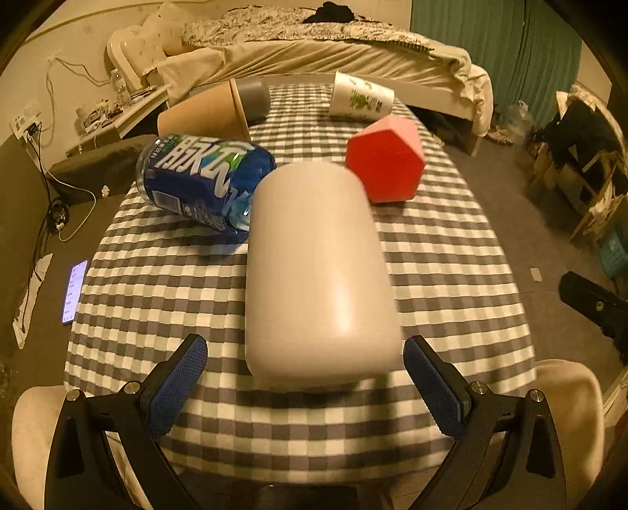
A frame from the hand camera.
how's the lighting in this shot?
it's a warm, yellowish indoor light, and the things on the table are still easy to see.
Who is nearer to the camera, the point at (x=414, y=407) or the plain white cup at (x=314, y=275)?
plain white cup at (x=314, y=275)
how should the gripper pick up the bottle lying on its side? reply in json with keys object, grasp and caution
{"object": "bottle", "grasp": "close the fingers across the middle of its body", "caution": "squeeze gently and keep it from rolling into its neighbours"}
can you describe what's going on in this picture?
a two-fingered gripper is reaching toward a smooth cream-coloured rounded object on a table with a checked cloth. around it are a bottle and some cups, including a faceted one. behind the table there's a bed and a green curtain.
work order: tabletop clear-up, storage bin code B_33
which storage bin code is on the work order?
the storage bin code is B_33.
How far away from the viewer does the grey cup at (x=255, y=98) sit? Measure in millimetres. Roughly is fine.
251
